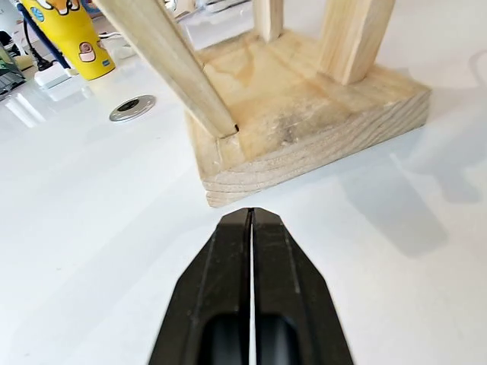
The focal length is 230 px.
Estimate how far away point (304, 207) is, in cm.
12.6
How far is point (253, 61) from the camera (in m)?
0.220
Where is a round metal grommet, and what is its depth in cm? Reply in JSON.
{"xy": [138, 106], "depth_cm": 27.6}
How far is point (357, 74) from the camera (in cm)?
14.8
